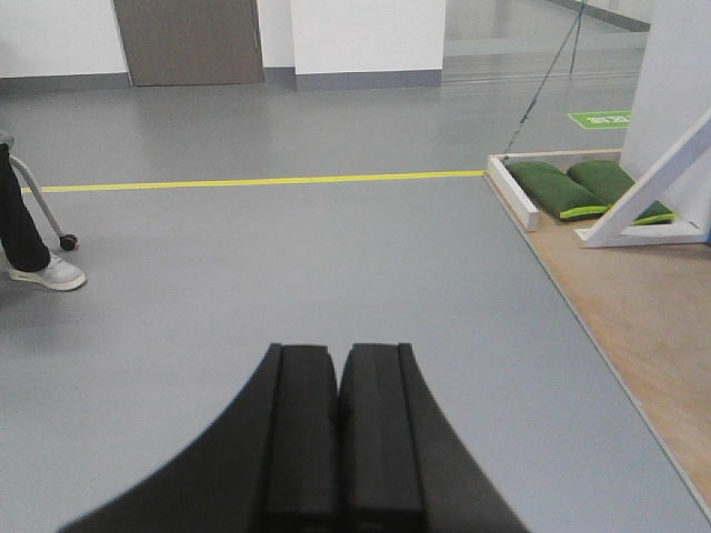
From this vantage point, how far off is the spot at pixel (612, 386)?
Roughly 1.30 m
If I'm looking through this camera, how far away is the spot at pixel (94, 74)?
Roughly 3.85 m
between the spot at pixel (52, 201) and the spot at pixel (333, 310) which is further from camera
The spot at pixel (52, 201)
